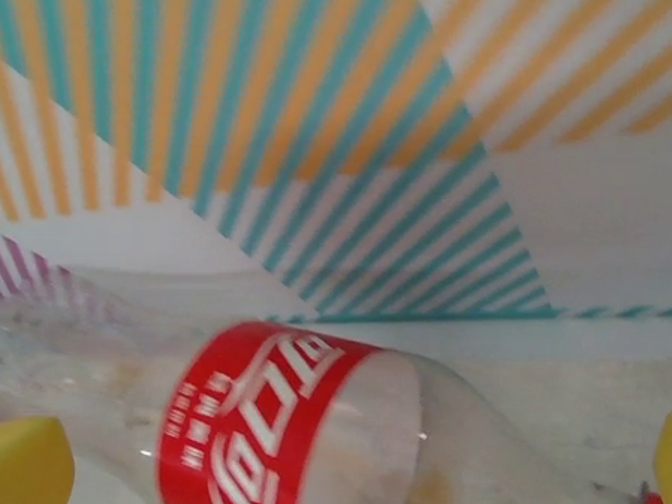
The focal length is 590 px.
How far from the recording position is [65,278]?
9.19 inches

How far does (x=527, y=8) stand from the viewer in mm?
90

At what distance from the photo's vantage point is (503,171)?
0.424 feet

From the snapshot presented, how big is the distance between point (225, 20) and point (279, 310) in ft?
0.464

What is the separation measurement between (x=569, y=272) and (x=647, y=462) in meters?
0.053

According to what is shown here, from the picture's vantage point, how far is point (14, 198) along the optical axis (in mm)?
180

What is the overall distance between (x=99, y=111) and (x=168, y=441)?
8.3cm

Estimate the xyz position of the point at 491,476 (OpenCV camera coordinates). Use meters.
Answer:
(0.040, 0.058, 0.153)

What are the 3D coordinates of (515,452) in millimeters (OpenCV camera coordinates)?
(48, 53, 156)

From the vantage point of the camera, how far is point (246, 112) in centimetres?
12.5

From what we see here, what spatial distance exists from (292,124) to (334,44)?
26mm

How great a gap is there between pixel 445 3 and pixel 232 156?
0.219ft

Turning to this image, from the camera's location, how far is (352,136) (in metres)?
0.126

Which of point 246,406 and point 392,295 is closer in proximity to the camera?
point 246,406

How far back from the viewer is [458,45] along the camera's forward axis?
99 millimetres

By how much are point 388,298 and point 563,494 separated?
79mm

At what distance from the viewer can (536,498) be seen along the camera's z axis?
15.3cm

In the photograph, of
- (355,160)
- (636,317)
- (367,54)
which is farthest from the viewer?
(636,317)

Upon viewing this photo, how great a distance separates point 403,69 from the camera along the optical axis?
106 mm

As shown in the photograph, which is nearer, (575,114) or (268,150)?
(575,114)

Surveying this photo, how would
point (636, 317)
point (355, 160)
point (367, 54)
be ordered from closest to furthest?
point (367, 54) < point (355, 160) < point (636, 317)

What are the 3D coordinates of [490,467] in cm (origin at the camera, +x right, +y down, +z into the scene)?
(4.0, 5.6, 15.4)

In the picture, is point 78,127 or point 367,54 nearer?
point 367,54
